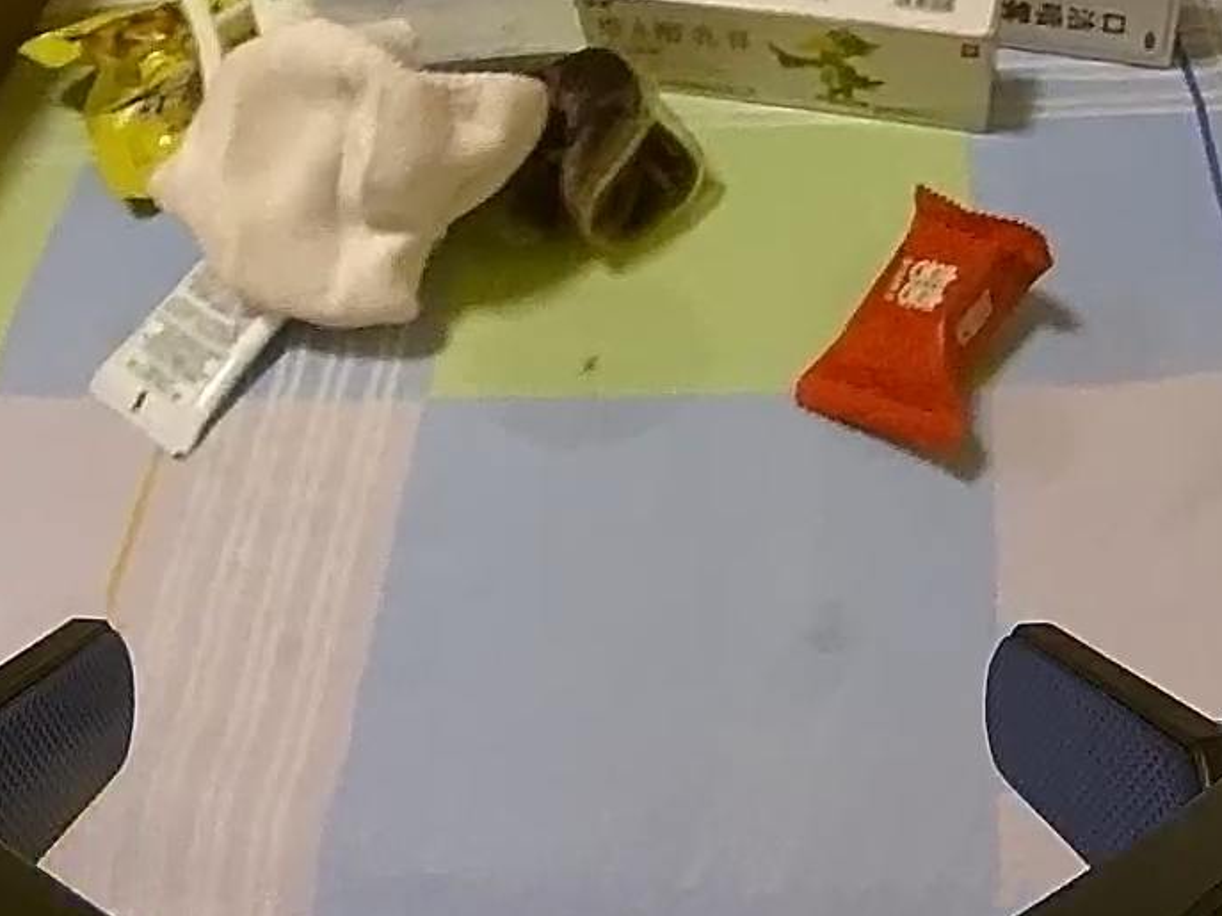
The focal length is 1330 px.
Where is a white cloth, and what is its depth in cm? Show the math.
Position in the image: (319, 173)
Edge pixels: (217, 68), (445, 228)
Size in the image = √((445 − 217)² + (228 − 68)²) = 279 px
True size ≈ 7.6 cm
Distance = focal length × true size ÷ size in the image = 1330 × 7.6 ÷ 279 = 36.2 cm
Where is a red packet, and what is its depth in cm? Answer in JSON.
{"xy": [893, 374], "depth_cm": 31.2}
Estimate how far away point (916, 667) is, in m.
0.283
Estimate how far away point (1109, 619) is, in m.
0.280
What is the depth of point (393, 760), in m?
0.291
